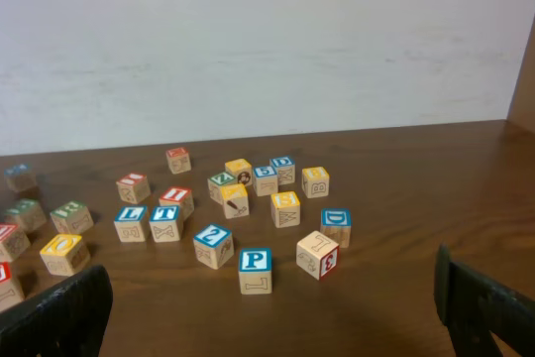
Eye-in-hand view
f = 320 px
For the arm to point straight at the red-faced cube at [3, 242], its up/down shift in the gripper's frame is 5.2 inches down.
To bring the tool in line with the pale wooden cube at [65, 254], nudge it left.
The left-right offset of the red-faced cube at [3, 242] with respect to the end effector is 11.2 inches to the left.
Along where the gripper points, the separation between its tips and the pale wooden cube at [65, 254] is 7.1 inches.
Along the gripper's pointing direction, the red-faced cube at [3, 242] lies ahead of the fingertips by 8.0 inches.
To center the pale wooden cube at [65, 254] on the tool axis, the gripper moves 8.0 inches to the left and 5.1 inches down.
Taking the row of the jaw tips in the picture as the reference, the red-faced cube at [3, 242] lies above it.
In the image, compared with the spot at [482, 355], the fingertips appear higher.
